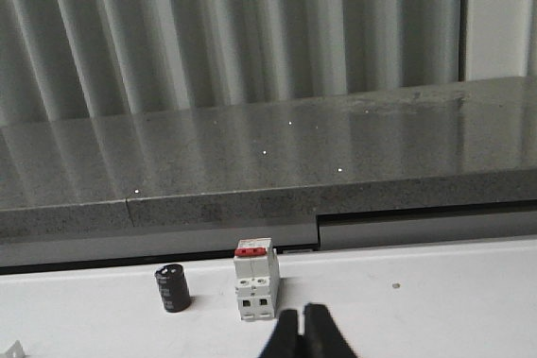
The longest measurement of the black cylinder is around 2 inches.
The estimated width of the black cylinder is 1 inch.
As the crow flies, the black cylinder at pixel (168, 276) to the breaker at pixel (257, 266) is 4 inches.
